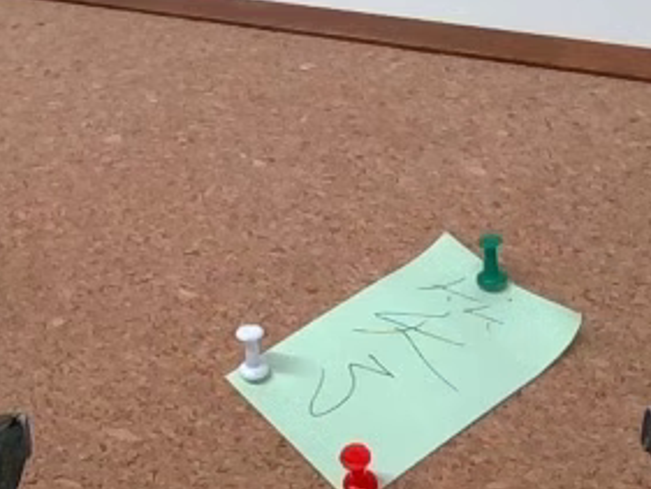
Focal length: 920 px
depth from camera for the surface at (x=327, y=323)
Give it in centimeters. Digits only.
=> 23.7
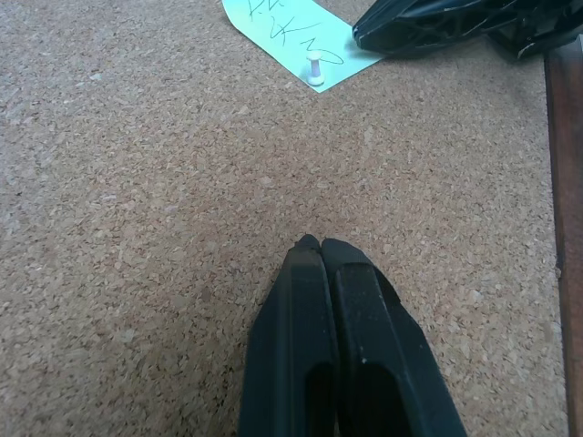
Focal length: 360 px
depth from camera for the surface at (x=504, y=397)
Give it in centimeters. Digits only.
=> 9.0
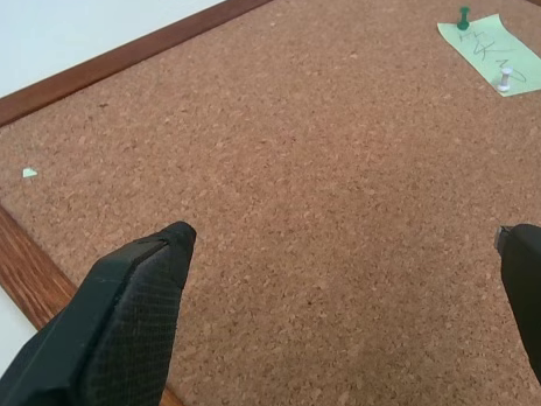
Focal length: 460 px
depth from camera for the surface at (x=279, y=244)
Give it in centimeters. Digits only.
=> 18.8
